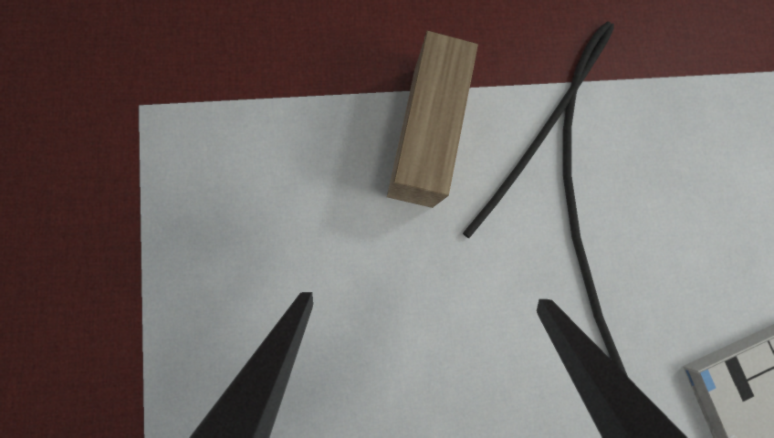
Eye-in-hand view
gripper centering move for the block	0.013 m right, then 0.036 m up
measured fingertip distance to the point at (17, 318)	0.265 m
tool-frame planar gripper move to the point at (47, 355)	0.222 m left, then 0.096 m down
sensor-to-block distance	0.214 m
